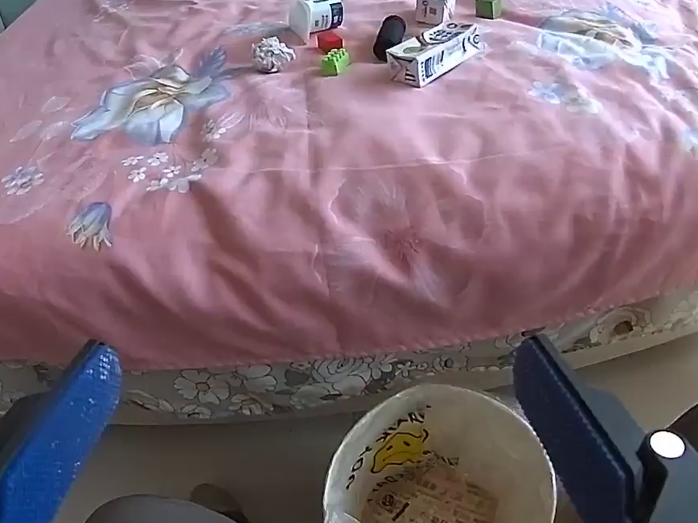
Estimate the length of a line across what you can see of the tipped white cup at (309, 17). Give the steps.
Real span ≈ 8.0 cm
Edges: (288, 16), (343, 19)
Span in the image = sqrt((343 - 288)^2 + (19 - 16)^2) = 55 px
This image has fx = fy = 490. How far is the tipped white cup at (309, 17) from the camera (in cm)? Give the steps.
Distance from the camera = focal length * real span / span in the image = 490 * 8.0 / 55 = 71.3 cm
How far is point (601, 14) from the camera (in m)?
0.636
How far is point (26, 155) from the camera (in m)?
0.558
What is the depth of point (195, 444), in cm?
80.6
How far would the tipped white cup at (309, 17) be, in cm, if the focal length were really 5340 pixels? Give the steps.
Distance from the camera = focal length * real span / span in the image = 5340 * 8.0 / 55 = 776.7 cm
